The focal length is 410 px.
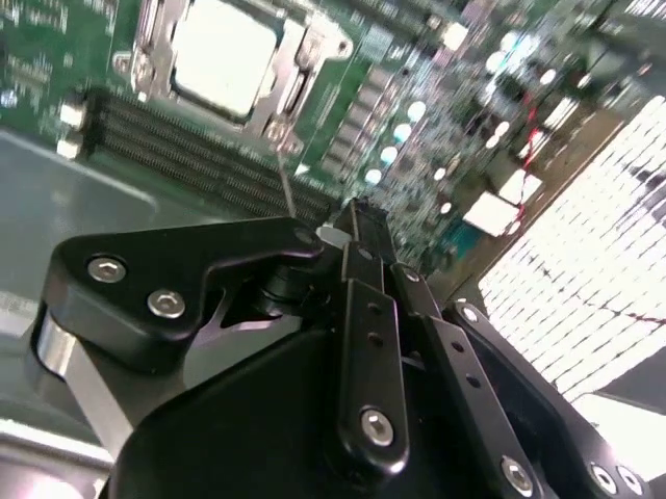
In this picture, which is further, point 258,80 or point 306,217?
point 306,217

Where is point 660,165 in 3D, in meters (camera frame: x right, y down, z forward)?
(0.119, -0.029, 0.148)

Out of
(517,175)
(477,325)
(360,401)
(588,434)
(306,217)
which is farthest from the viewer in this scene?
(306,217)

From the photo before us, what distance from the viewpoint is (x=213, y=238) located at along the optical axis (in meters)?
0.095

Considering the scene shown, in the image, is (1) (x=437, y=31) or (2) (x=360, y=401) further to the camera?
(1) (x=437, y=31)

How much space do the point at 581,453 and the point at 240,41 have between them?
194 millimetres

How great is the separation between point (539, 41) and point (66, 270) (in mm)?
207

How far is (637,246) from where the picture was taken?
143 millimetres

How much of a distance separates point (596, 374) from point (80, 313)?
0.500 feet

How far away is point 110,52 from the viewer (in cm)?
20.1

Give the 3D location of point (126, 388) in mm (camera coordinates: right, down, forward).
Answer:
(-34, 23, 67)

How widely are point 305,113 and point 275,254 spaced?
0.131m

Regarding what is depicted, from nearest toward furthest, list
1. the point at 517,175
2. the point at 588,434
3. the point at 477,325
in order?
the point at 588,434, the point at 477,325, the point at 517,175

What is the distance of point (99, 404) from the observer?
2.69 inches

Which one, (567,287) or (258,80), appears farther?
(258,80)

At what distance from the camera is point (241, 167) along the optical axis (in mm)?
231

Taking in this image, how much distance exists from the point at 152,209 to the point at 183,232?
161mm

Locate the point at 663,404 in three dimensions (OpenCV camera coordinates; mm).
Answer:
(94, 45, 115)

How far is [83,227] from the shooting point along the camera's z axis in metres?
0.204

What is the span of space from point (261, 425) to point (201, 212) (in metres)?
0.204

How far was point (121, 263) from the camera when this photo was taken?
0.076m

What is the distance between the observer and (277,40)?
0.613 ft

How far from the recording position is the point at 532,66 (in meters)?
0.192
